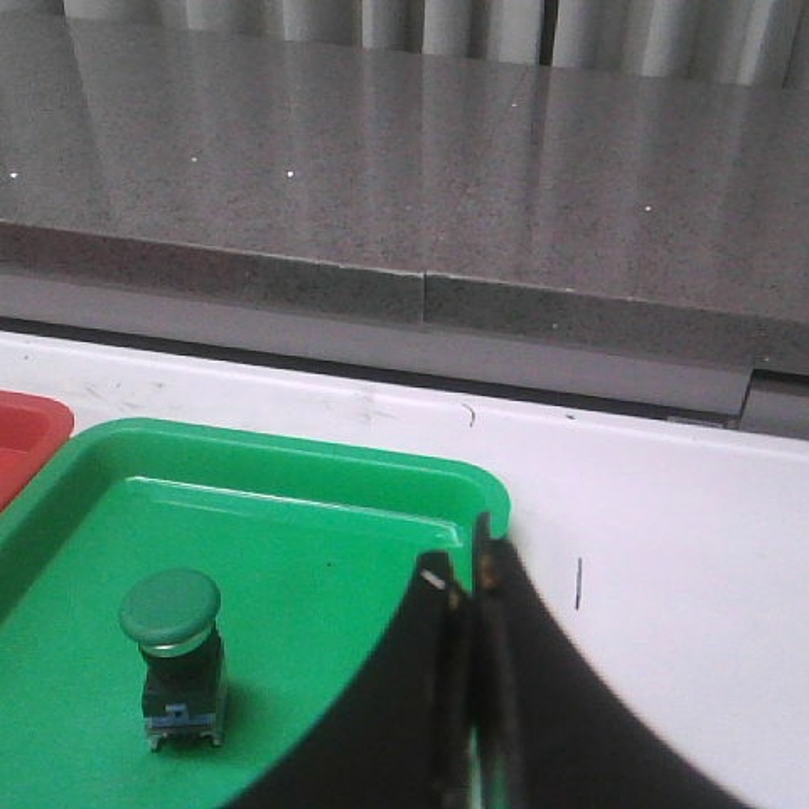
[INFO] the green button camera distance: 32.4 cm
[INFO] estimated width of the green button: 3.6 cm
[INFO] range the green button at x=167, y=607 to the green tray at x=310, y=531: 15.1 cm
